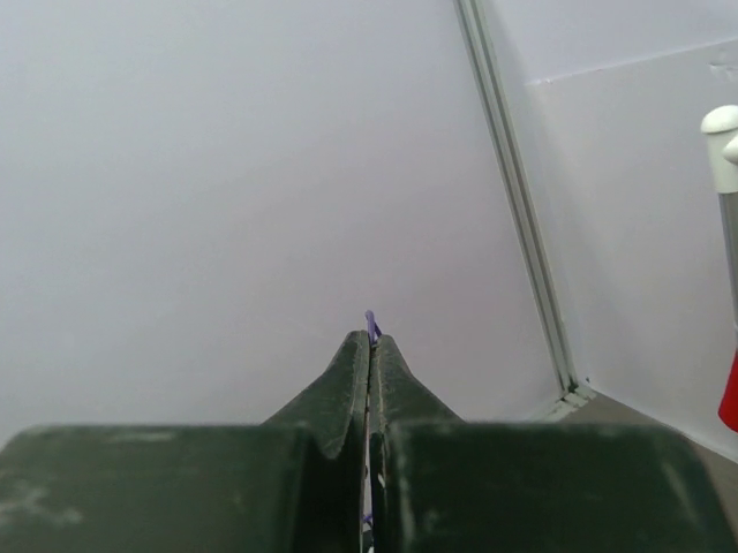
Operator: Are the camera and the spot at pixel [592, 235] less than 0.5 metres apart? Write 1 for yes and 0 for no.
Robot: 0
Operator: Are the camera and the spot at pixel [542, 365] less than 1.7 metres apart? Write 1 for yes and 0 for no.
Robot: 1
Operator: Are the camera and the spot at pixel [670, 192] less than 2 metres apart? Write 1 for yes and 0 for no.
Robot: 1
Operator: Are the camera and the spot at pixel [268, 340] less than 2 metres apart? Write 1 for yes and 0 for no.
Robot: 1
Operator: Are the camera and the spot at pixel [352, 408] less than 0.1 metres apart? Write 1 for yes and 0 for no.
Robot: 1
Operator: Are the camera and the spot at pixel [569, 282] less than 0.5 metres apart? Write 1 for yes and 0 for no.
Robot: 0
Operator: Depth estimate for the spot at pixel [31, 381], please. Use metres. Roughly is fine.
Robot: Approx. 0.66 metres.
